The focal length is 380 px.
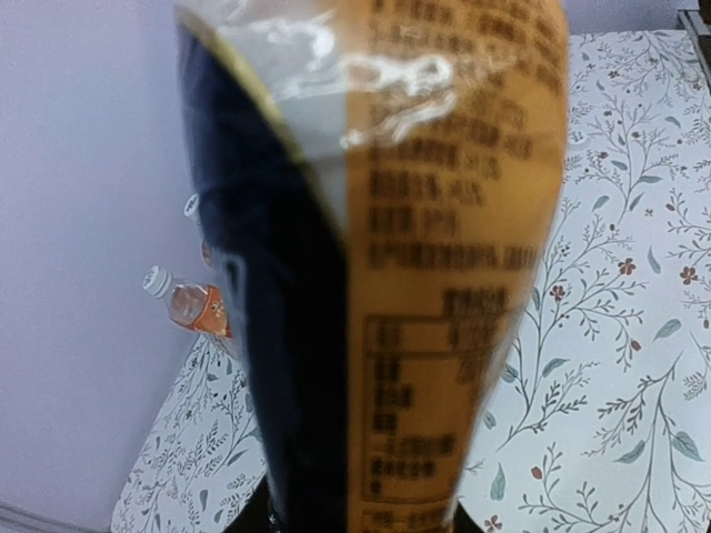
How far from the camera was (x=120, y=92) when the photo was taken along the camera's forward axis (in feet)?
1.589

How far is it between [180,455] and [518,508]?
46.0 cm

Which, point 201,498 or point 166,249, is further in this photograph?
point 166,249

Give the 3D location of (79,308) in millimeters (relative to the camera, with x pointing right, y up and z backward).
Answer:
(-416, -71, -473)

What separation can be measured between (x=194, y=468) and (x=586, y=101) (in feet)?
2.420

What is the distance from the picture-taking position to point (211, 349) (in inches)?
22.42

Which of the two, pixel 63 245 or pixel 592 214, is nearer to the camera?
pixel 592 214

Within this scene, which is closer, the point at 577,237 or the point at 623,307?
the point at 623,307

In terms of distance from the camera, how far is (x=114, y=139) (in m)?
0.492

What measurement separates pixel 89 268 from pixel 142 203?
134mm

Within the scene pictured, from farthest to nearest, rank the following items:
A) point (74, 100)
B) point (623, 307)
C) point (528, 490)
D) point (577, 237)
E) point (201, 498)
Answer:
point (74, 100) > point (201, 498) > point (577, 237) > point (623, 307) > point (528, 490)

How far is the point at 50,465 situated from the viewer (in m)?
0.420

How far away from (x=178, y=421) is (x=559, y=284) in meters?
0.558

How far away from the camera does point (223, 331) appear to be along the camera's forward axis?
1.218 ft

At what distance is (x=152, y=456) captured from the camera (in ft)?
1.649

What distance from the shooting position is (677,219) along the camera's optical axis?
27.5cm

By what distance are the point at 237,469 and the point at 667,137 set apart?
65.4cm

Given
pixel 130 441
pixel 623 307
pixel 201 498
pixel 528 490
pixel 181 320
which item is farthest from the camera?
pixel 130 441

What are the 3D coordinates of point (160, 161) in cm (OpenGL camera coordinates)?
(-31.4, 16.5, -55.3)

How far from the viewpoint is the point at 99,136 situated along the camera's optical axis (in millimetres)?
471

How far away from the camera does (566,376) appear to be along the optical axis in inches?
10.77

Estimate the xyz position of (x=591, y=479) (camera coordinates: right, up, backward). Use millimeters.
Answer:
(182, -165, -215)

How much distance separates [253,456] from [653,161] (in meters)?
0.576
